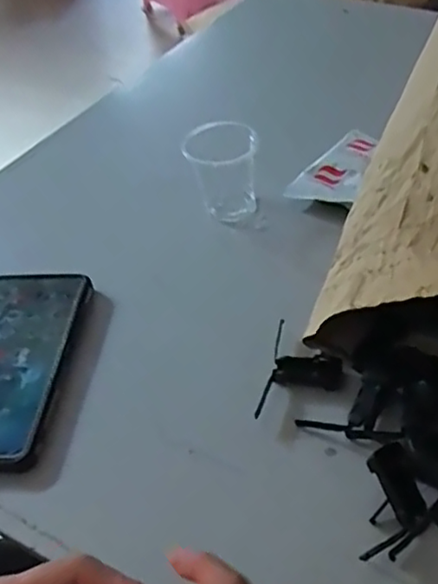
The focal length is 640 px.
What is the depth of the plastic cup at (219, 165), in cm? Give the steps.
Opposite edges: (224, 121), (224, 222)
Physical size ~ 8.6 cm
Size in the image = 222 - 121 = 101 px
Distance from the camera = focal length * physical size / size in the image = 640 * 8.6 / 101 = 54.5 cm
